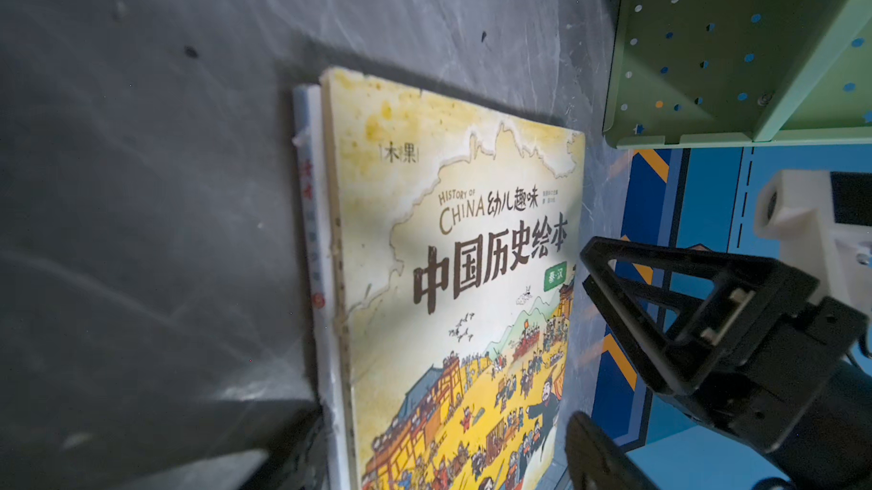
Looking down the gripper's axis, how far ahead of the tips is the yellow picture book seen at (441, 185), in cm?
5.3
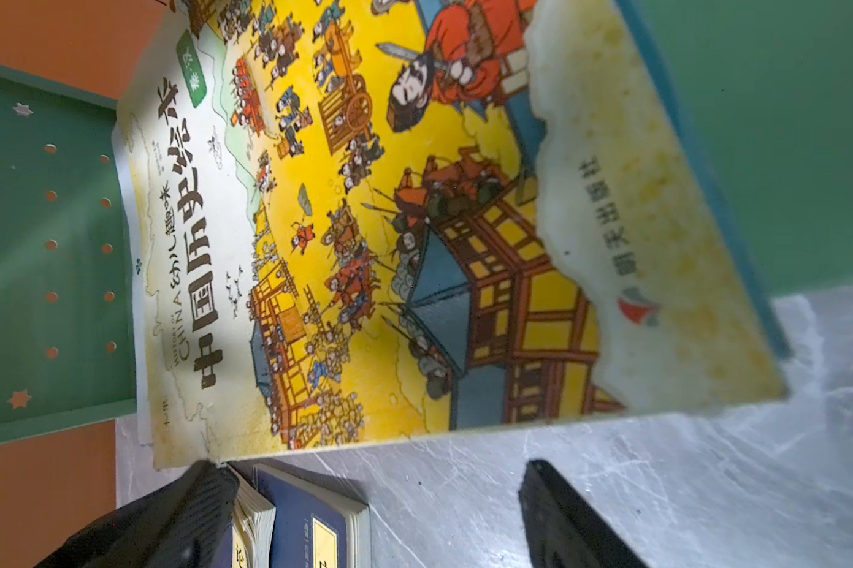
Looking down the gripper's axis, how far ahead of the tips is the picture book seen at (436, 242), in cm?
3.8
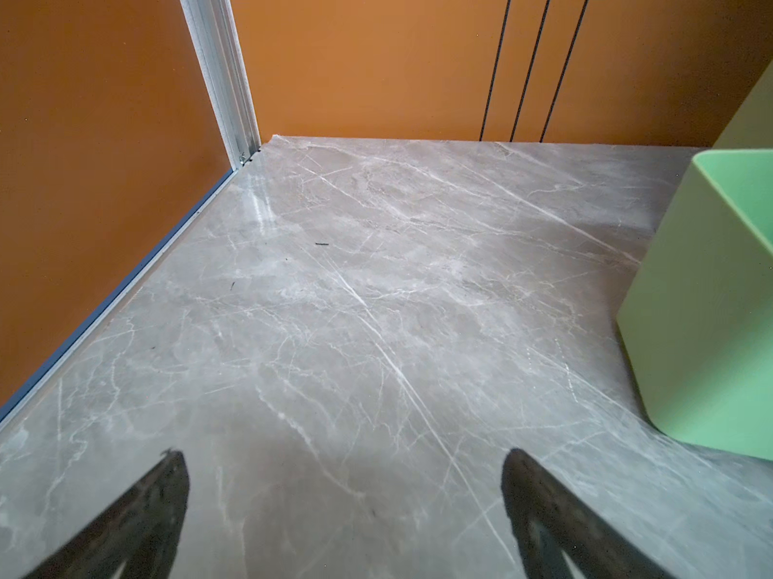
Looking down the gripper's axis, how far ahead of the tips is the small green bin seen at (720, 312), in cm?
4.2
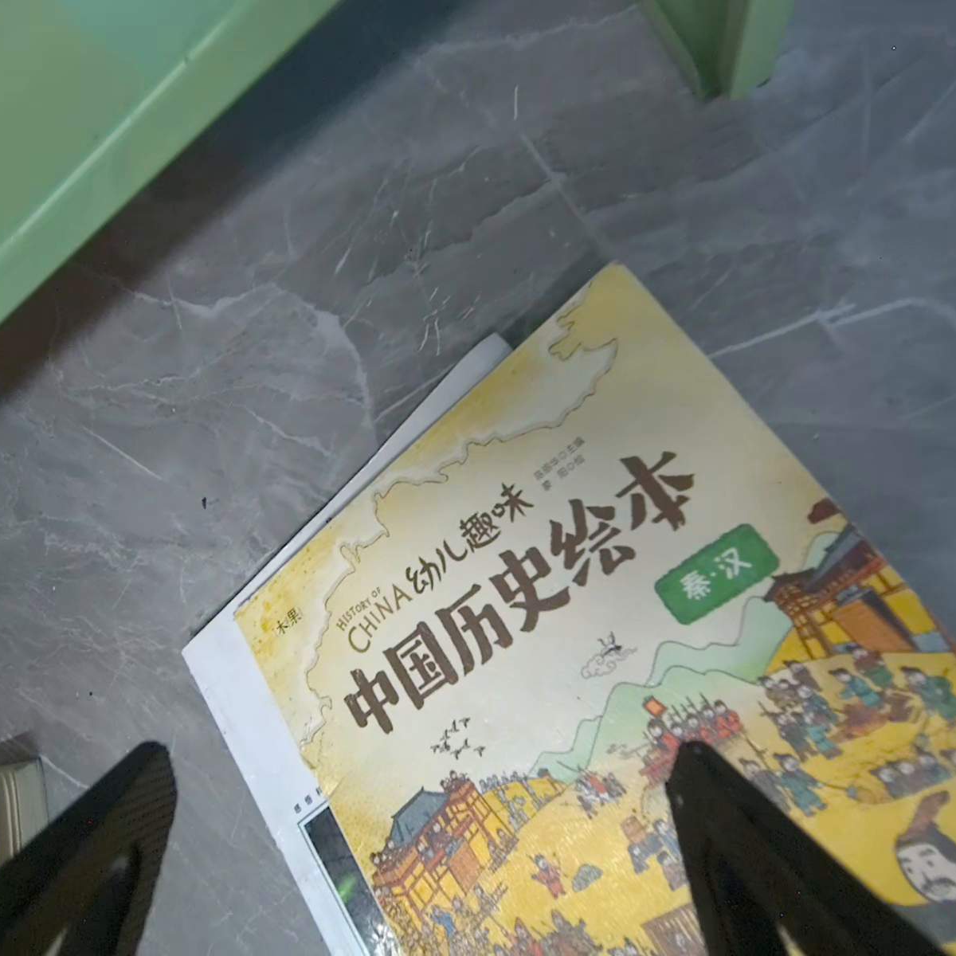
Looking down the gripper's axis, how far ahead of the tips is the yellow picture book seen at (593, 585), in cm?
7.9
